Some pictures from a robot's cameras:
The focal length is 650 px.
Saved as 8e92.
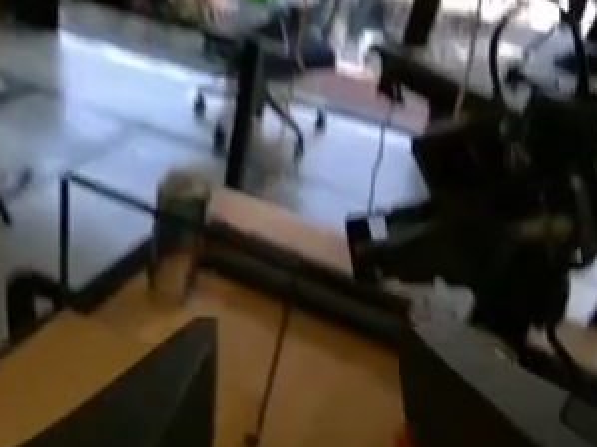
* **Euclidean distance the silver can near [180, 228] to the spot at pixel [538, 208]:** 0.328 metres
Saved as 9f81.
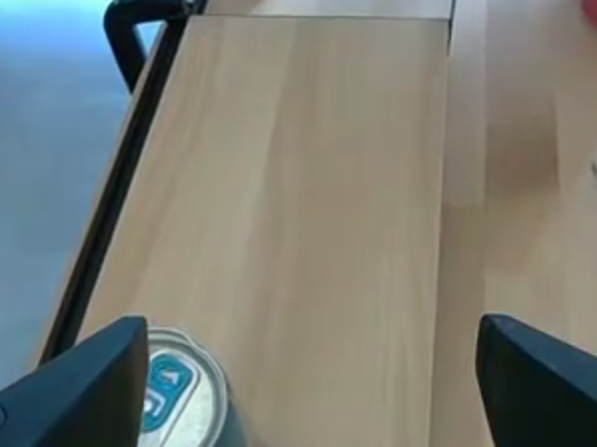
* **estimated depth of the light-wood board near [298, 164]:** 0.416 metres
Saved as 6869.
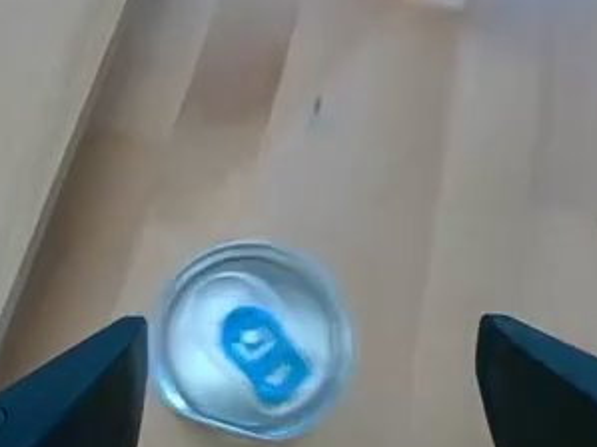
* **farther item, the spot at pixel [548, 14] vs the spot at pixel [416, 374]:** The spot at pixel [548, 14]
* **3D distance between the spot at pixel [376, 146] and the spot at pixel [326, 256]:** 0.068 metres
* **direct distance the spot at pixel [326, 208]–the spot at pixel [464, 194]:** 0.071 metres
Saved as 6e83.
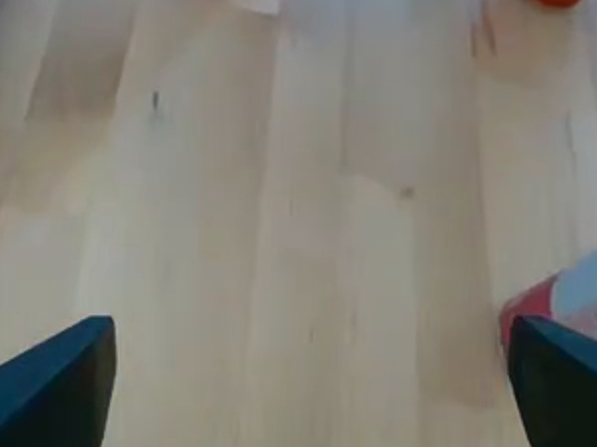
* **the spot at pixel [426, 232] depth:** 0.397 metres
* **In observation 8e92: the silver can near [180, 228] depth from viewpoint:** 0.615 metres
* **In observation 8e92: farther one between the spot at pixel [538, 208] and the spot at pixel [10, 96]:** The spot at pixel [10, 96]
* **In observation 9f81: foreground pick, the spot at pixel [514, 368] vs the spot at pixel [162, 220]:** The spot at pixel [514, 368]
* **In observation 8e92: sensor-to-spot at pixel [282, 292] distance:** 0.703 metres
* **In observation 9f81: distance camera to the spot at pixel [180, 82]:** 0.463 metres
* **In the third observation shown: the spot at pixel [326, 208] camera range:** 0.328 metres
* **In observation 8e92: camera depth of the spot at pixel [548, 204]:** 0.416 metres
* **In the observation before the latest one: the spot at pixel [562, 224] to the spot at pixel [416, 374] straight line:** 0.110 metres
